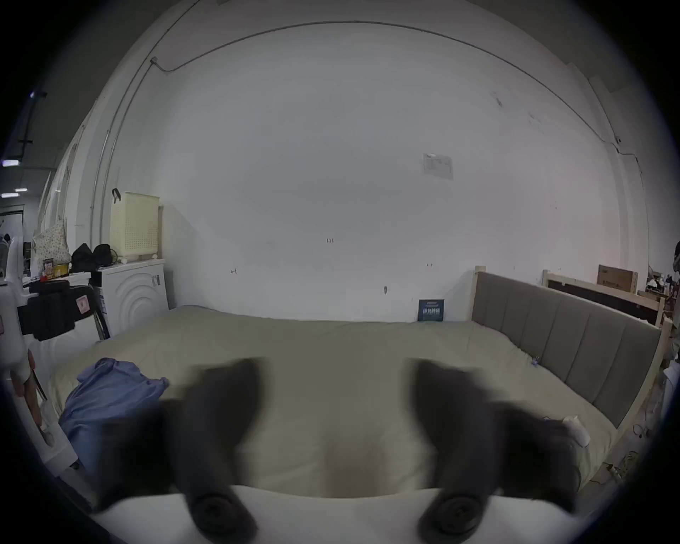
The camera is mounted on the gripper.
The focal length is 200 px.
How much distance separates the camera from pixel (426, 282) (cm)? 117.1 cm.
Going by depth from the camera, is pixel (332, 183) the nearer one relative to pixel (387, 434)? No.
Which sits in front relative to the camera, pixel (479, 205) or pixel (301, 353)? Pixel (301, 353).
Estimate depth: pixel (405, 235). Answer in cm. 114.5 cm.
Depth to pixel (428, 312), please. Answer in cm. 119.1 cm.
